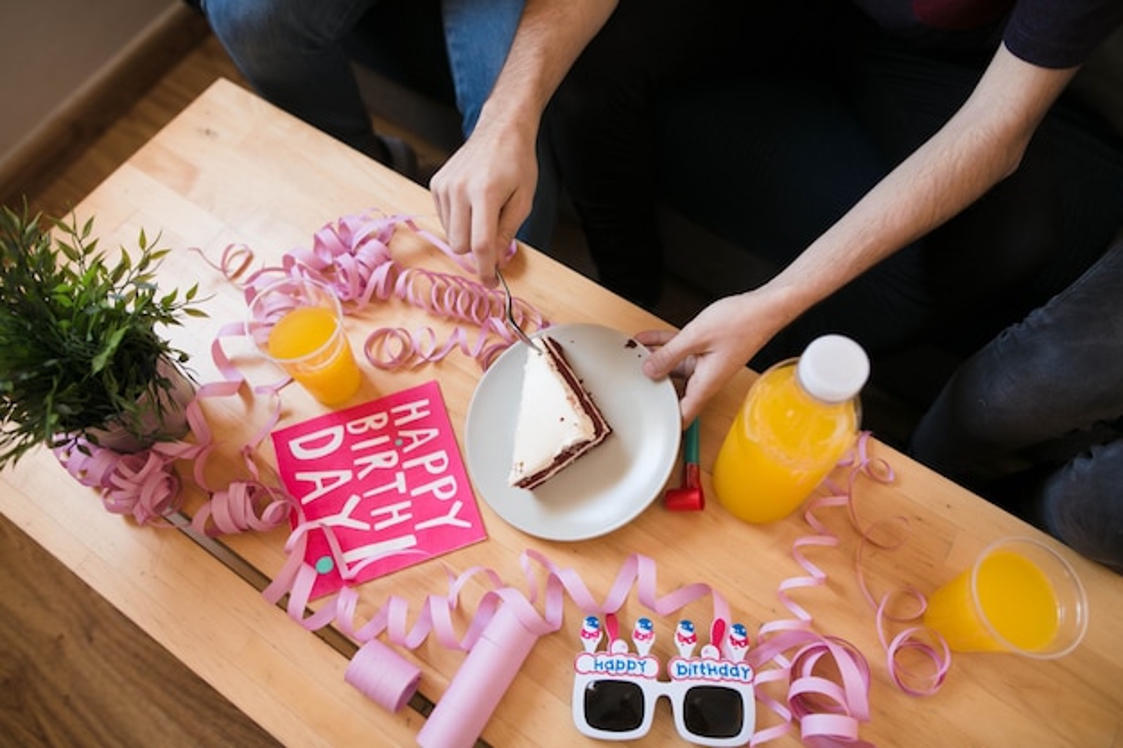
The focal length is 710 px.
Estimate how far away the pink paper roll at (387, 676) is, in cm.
81.2
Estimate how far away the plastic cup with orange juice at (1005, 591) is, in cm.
79.4
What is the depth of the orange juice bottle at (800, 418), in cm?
76.2
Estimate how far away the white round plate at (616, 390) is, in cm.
93.0
